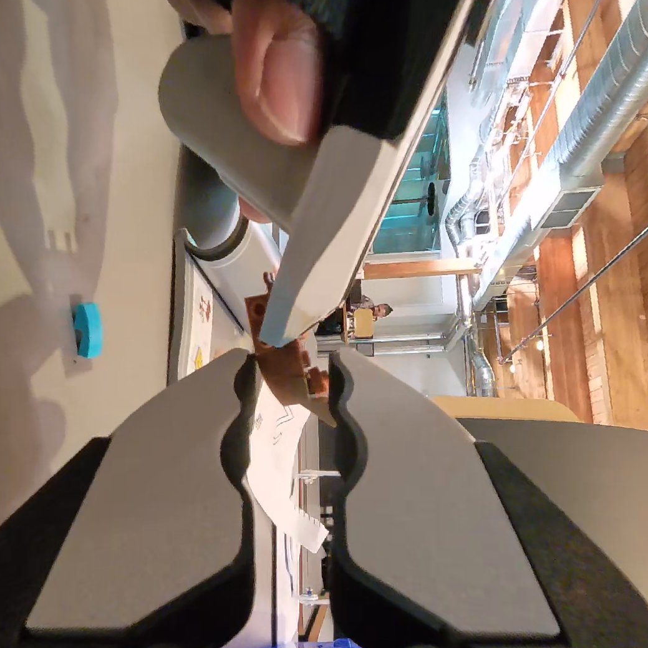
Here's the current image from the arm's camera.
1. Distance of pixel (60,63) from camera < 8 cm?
no
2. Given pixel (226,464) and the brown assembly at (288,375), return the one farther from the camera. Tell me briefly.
It would be the brown assembly at (288,375).
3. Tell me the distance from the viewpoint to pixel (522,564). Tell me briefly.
It's 7.0 cm away.
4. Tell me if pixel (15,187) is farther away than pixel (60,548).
yes
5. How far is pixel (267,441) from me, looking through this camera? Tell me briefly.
Somewhere near 41.3 cm.
